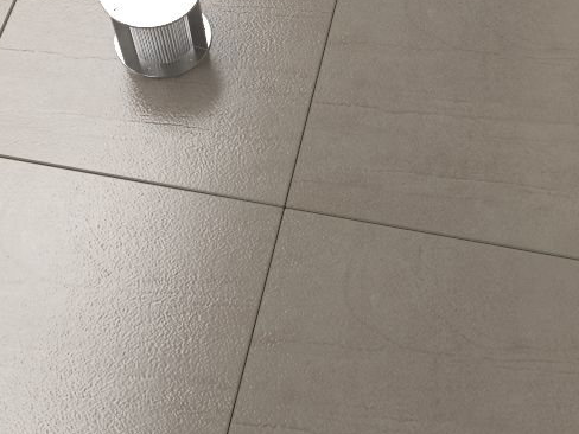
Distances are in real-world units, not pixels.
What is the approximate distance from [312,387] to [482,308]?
0.84 ft

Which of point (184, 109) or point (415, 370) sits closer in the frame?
point (415, 370)

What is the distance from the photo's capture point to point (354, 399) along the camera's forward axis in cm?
139

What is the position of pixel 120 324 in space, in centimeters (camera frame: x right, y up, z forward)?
(-23, -14, 145)

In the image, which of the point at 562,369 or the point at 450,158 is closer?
the point at 562,369

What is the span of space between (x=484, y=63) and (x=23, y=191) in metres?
0.72

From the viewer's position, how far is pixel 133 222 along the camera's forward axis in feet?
4.97

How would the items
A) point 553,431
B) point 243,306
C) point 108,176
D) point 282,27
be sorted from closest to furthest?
point 553,431
point 243,306
point 108,176
point 282,27

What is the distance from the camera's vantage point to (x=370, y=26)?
1.65 metres

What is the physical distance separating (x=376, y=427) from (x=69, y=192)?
55cm

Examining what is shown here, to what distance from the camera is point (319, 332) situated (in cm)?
143

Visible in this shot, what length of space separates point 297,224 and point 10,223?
405mm

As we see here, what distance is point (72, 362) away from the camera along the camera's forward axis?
1.43 metres

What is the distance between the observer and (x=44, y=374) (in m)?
1.42

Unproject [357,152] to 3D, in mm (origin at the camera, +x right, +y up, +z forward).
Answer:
(101, 96, 1550)

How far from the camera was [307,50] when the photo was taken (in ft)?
5.36

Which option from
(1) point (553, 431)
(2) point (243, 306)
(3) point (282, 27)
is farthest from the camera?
(3) point (282, 27)

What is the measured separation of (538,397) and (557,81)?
50 centimetres

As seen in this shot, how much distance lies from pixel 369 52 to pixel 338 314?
437 mm

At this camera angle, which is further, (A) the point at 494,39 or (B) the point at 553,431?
(A) the point at 494,39

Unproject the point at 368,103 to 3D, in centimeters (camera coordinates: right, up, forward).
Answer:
(12, 17, 159)

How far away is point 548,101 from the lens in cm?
158

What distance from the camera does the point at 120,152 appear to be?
5.14 ft
